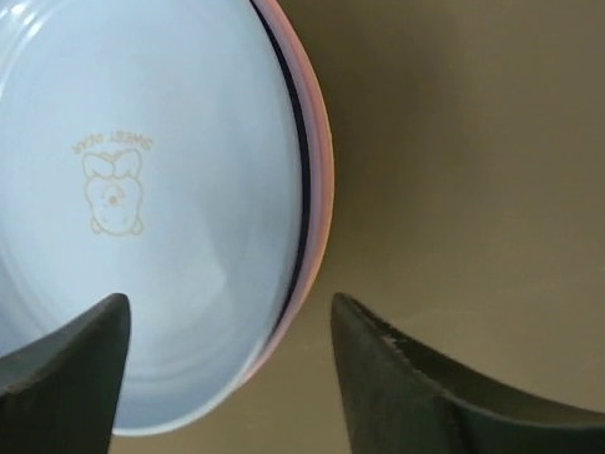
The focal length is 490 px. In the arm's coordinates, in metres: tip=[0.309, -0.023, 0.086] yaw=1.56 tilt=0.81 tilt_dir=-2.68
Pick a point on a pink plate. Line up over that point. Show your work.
Pink plate: pixel (309, 95)
Spot straight below the gripper: (303, 258)
Error right in the picture ≈ 0.013 m
Error up in the picture ≈ 0.064 m
Picture right, in the arm's axes = (cos(yaw), sin(yaw)) = (cos(1.56), sin(1.56)) = (0.011, 1.000)
Picture up, in the arm's axes = (-sin(yaw), cos(yaw)) = (-1.000, 0.011)
Move = error right × picture right + error up × picture up = 0.013 × (0.011, 1.000) + 0.064 × (-1.000, 0.011) = (-0.064, 0.014) m
Goal = tip + move = (0.309, -0.023) + (-0.064, 0.014) = (0.245, -0.009) m
Distance to move = √((-0.064)² + 0.014²) = 0.066 m
Lined up before the move (within 0.02 m)? 0.066 ≥ 0.02, so no
